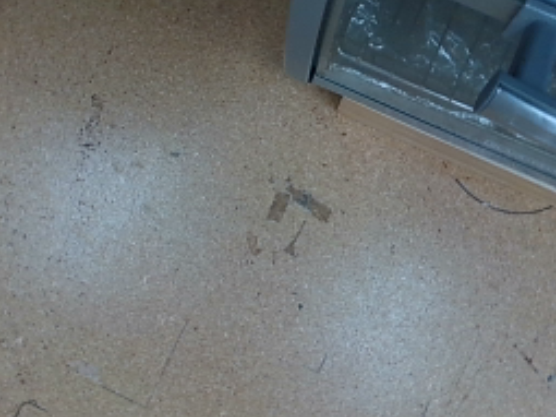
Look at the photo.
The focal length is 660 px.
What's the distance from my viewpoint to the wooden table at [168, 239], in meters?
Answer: The camera is separated from the wooden table at [168, 239] by 0.510 m.
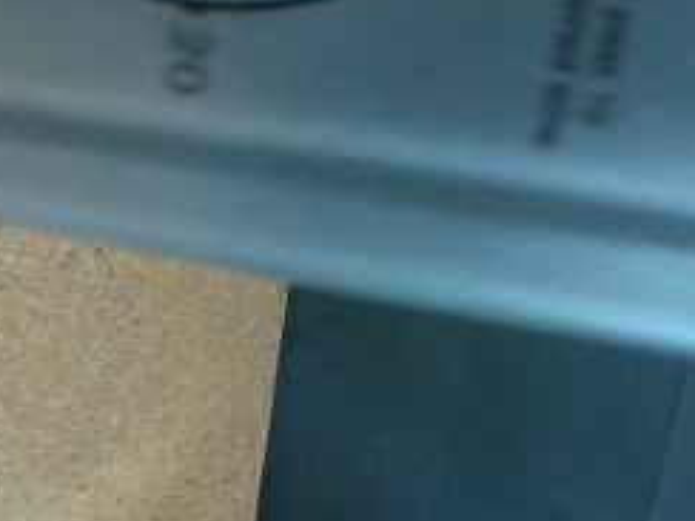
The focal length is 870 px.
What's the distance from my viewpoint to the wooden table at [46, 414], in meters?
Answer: The camera is separated from the wooden table at [46, 414] by 0.260 m.
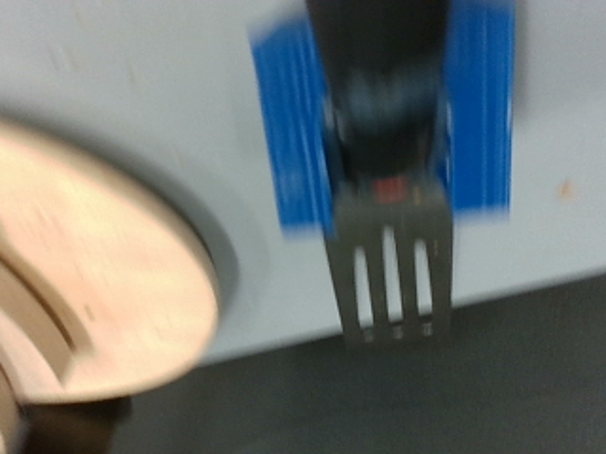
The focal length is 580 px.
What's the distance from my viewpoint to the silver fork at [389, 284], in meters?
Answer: The camera is separated from the silver fork at [389, 284] by 0.216 m.
